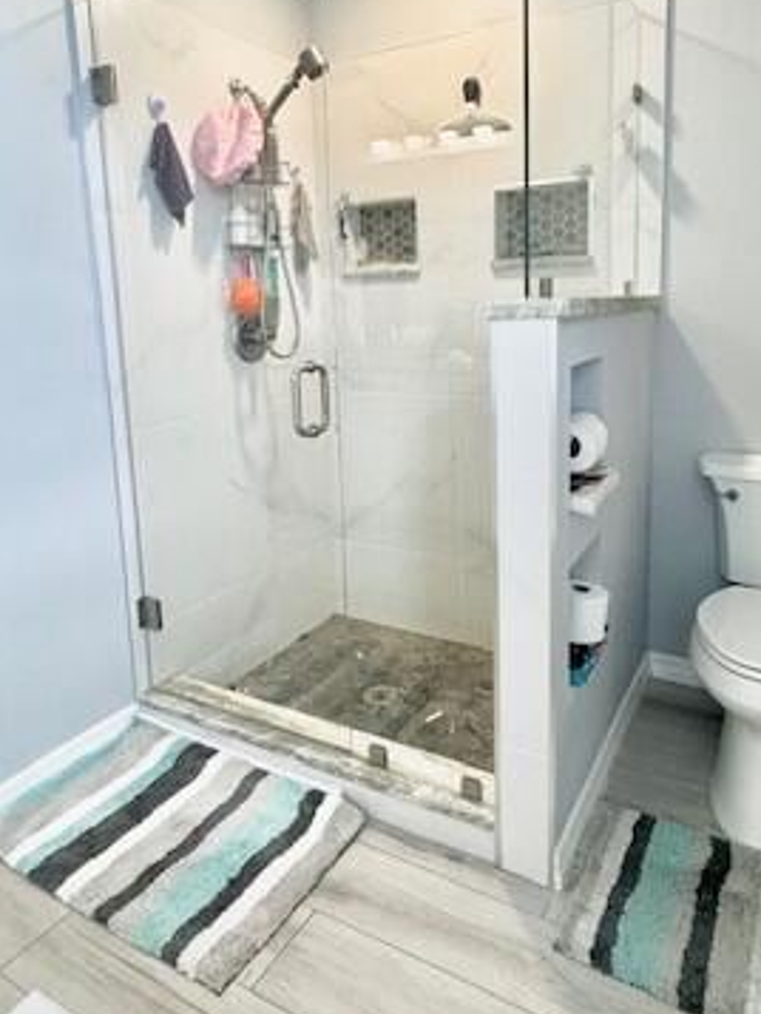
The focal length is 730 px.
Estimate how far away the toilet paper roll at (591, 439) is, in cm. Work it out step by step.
Endpoints: (588, 411), (589, 473)
True size ≈ 13.9 cm
Apparent size = √((589 - 588)² + (473 - 411)²) = 62 px
Distance from the camera = focal length · true size / apparent size = 730 · 13.9 / 62 = 163.7 cm
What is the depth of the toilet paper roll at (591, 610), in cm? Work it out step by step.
Endpoints: (590, 582), (588, 647)
True size ≈ 14.8 cm
Apparent size = √((590 - 588)² + (647 - 582)²) = 65 px
Distance from the camera = focal length · true size / apparent size = 730 · 14.8 / 65 = 166.2 cm
